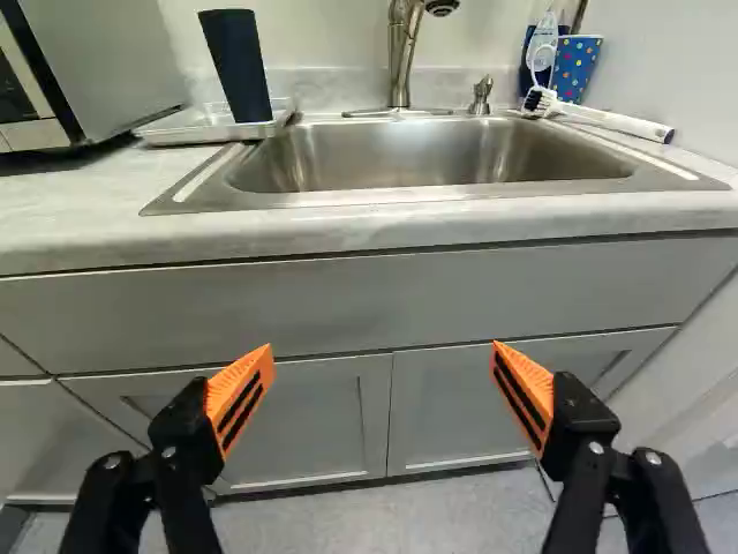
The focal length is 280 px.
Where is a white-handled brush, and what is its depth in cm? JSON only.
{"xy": [542, 103], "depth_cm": 56.6}
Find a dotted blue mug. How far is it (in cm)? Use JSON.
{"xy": [578, 52], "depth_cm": 53.9}
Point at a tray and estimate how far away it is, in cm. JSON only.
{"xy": [221, 129], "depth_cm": 44.4}
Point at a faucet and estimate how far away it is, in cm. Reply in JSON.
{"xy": [404, 52], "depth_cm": 54.0}
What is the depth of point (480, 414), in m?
0.587
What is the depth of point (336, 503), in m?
0.733
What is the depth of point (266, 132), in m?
0.462
